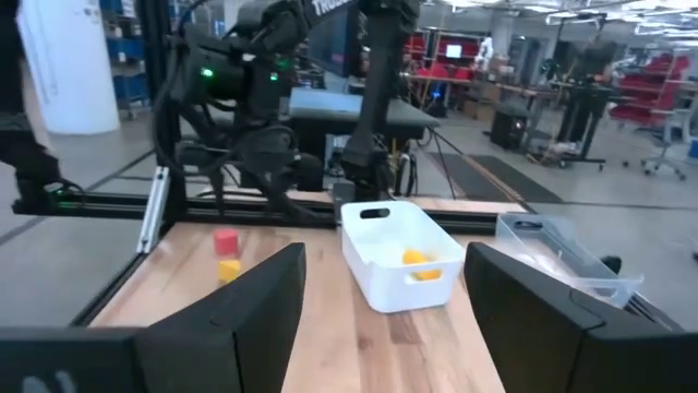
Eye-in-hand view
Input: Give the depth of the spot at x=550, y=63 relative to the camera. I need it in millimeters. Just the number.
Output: 4274
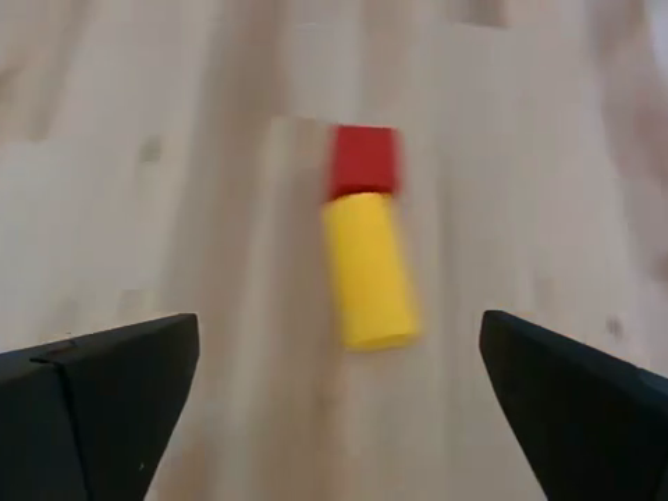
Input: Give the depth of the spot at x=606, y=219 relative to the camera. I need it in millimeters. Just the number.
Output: 232
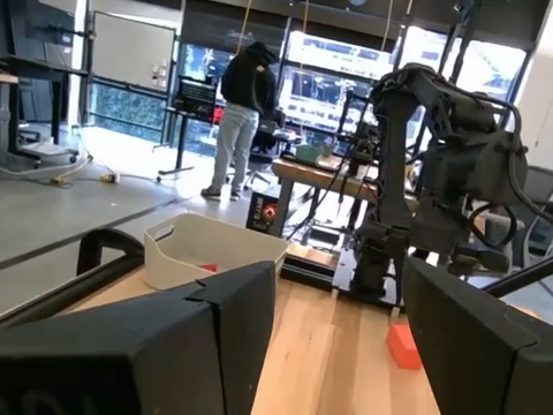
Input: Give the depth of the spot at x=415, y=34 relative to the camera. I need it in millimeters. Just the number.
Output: 4244
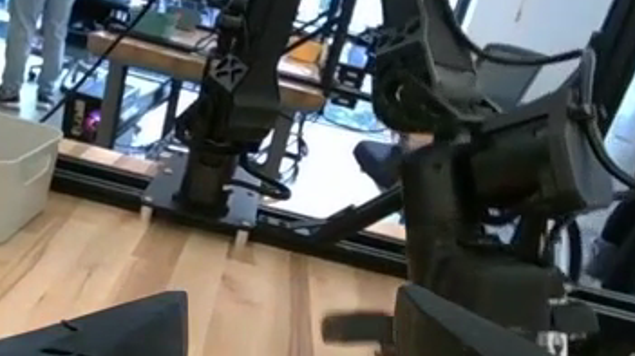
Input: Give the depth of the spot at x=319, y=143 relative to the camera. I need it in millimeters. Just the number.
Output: 3430
